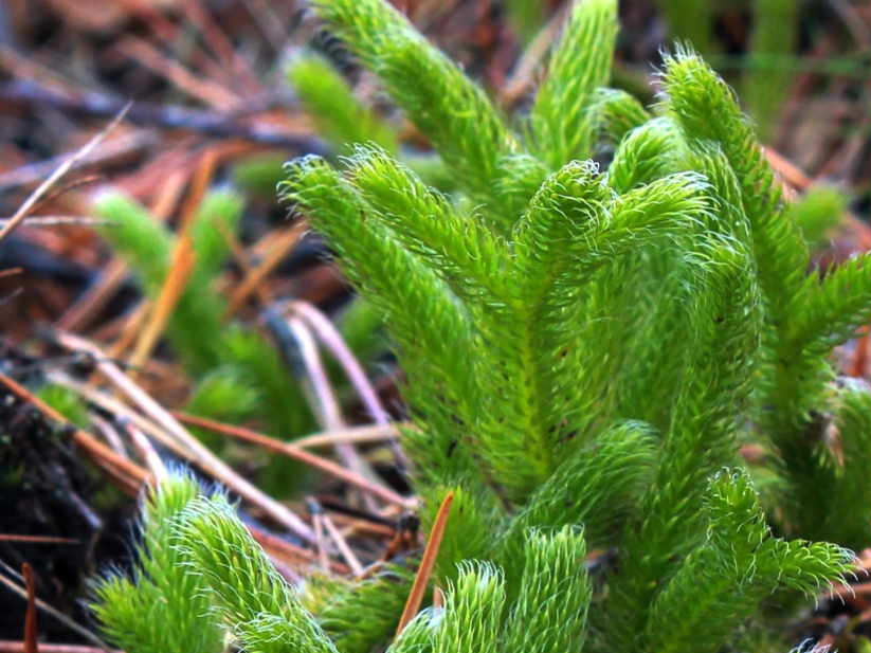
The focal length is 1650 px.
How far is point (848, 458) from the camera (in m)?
0.204
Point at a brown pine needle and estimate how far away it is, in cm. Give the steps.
Location: (186, 438)
Endpoints: (61, 333), (312, 542)
Apparent size = √((312 - 61)² + (542 - 333)²) = 327 px
Real size ≈ 5.0 cm
Depth = focal length × real size / apparent size = 1650 × 5.0 / 327 = 25.2 cm
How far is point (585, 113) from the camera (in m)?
0.207
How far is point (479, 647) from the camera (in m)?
0.177
